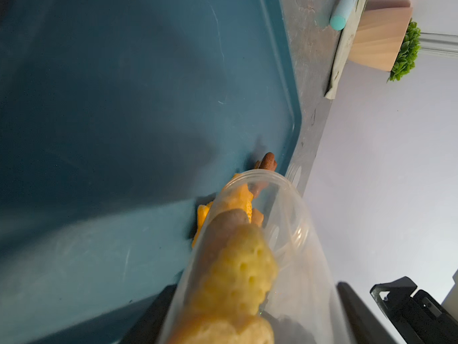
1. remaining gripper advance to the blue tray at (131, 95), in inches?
1.3 in
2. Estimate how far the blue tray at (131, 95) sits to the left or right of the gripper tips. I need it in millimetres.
50 mm to the left
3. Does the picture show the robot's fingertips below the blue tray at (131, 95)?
yes
